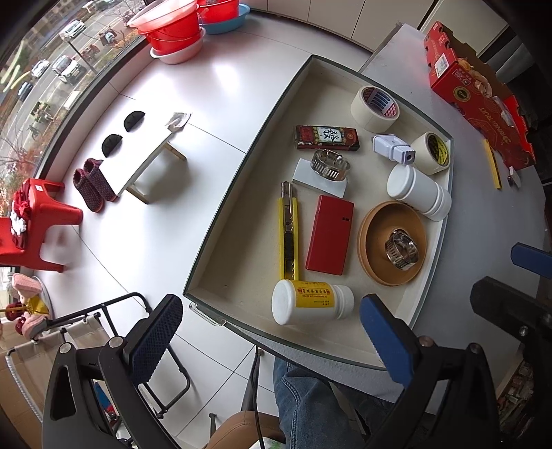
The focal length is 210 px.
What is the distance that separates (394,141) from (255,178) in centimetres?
14.4

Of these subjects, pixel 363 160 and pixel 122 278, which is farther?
pixel 122 278

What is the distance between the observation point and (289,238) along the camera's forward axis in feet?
0.59

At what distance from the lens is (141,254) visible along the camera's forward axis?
0.72 m

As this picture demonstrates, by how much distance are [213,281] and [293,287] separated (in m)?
0.08

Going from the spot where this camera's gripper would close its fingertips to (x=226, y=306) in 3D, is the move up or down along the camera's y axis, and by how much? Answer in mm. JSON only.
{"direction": "down", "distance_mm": 26}

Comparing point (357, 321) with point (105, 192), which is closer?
point (357, 321)

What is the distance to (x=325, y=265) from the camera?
0.18 meters

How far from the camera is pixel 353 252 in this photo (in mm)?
189

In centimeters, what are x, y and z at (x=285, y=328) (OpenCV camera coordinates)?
(1.4, 8.5, 18.3)

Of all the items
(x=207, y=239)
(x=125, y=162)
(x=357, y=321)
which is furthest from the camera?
(x=125, y=162)

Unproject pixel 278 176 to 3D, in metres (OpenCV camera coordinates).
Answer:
(0.007, -0.055, 0.194)

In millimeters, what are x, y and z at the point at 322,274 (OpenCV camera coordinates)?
(47, 35, 187)

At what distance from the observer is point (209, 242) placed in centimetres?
16.7

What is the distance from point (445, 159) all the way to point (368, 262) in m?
0.17

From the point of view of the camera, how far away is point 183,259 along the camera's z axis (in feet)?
2.35

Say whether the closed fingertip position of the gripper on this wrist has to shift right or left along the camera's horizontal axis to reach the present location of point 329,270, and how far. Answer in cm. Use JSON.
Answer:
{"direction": "right", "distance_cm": 5.1}

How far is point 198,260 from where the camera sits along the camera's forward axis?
157mm

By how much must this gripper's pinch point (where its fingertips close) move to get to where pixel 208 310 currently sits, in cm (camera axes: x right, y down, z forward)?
(-4.8, 2.4, 2.4)

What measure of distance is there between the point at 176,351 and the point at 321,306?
0.81 metres

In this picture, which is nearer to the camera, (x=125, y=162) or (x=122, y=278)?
(x=125, y=162)

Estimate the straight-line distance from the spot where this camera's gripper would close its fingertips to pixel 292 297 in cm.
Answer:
1.9

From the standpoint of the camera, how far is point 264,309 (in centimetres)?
18.5

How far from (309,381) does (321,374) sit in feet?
0.67

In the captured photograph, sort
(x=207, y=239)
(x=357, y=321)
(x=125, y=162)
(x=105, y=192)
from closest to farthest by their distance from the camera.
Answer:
1. (x=207, y=239)
2. (x=357, y=321)
3. (x=125, y=162)
4. (x=105, y=192)

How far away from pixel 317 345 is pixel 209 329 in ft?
2.15

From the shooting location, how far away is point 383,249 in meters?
0.18
